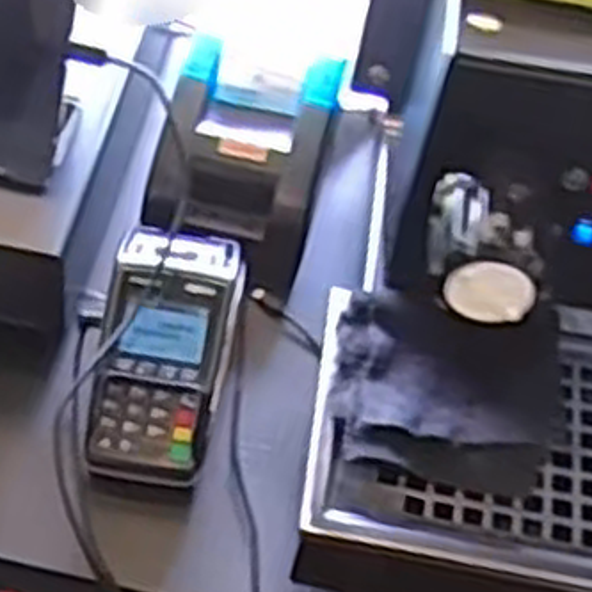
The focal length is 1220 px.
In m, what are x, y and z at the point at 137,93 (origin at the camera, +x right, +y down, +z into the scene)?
(-0.108, -0.139, 0.834)

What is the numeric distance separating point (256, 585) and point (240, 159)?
0.284 m

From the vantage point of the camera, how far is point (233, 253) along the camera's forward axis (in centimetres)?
77.7

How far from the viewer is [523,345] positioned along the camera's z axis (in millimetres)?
677

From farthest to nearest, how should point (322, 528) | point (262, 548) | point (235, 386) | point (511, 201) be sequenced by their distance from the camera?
point (235, 386)
point (262, 548)
point (322, 528)
point (511, 201)

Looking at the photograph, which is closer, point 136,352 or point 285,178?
point 136,352

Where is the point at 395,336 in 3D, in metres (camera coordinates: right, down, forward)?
(0.054, 0.023, 0.682)

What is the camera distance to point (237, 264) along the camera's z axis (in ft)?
2.522

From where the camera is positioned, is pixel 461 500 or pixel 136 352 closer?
pixel 461 500

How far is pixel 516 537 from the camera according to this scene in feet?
2.093

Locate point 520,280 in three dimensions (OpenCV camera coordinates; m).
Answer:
(0.077, -0.005, 0.433)

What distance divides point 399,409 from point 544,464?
0.085 metres

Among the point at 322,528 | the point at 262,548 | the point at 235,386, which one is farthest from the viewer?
the point at 235,386

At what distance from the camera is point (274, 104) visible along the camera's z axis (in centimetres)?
83.8

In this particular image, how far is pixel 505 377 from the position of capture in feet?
2.220

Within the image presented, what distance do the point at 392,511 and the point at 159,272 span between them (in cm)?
21.2

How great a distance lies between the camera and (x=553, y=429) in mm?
674

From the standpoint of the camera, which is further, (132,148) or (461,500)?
(132,148)

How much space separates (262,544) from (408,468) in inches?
4.59

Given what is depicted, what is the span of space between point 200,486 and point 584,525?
225mm

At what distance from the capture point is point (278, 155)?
82.2 cm

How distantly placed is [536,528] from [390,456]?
0.083 m

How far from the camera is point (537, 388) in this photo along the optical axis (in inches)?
26.85
